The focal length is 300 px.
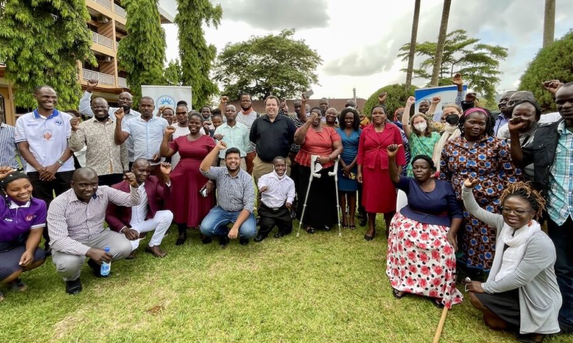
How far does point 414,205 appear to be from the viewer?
3485mm

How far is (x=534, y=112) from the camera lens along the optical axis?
2902 millimetres

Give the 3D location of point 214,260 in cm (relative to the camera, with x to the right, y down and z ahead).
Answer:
(-97, 120, 412)

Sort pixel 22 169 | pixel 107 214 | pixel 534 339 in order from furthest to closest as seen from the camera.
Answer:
pixel 22 169
pixel 107 214
pixel 534 339

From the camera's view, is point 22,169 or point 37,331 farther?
point 22,169

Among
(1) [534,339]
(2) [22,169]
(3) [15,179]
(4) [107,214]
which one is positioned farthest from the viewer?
(2) [22,169]

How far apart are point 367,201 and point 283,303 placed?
2.23 m

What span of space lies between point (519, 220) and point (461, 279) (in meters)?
1.44

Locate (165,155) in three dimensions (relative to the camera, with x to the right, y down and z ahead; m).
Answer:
(-1.84, -0.25, 4.63)

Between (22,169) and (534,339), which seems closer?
(534,339)

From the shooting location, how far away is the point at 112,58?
73.3 ft

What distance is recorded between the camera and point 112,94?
916 inches

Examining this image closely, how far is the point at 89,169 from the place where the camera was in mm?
3336

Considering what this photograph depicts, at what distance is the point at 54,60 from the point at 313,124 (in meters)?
11.7

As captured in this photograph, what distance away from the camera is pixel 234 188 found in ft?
14.8

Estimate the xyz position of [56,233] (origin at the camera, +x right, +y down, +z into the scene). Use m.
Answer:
(-2.40, 0.64, 3.18)

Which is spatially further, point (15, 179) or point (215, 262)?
point (215, 262)

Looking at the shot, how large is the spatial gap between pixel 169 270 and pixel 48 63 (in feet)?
38.2

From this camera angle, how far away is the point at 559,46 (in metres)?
5.31

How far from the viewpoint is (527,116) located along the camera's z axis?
286cm

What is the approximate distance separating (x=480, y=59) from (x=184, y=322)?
3498 centimetres

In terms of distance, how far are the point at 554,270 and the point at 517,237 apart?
500mm

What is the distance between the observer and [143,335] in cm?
267
